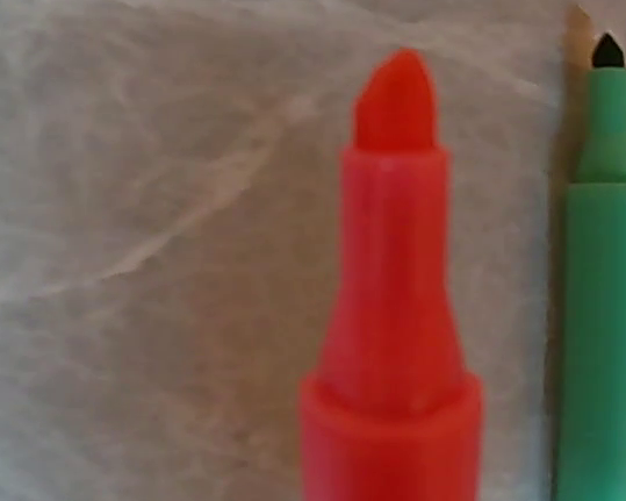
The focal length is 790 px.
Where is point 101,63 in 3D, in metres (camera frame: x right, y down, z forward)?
(-0.031, -0.027, 0.109)

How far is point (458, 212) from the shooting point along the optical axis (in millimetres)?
123

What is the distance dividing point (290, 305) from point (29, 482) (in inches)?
1.93

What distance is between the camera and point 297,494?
0.390ft

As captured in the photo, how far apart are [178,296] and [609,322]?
0.07 metres

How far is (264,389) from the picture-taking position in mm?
117

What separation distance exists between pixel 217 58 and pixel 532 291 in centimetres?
6.4

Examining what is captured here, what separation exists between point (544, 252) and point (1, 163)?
8.8 centimetres

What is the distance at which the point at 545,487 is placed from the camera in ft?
0.43

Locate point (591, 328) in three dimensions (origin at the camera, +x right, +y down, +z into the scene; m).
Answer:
(0.045, 0.013, 0.121)

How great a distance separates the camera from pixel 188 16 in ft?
0.37

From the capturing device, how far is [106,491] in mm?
112

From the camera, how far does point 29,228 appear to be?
108mm

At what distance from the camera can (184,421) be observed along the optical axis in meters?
0.11

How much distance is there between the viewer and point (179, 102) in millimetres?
112

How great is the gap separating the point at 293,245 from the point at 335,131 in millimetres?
18

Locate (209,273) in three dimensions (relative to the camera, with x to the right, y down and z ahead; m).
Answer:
(-0.015, 0.003, 0.114)

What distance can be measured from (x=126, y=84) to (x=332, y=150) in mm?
33
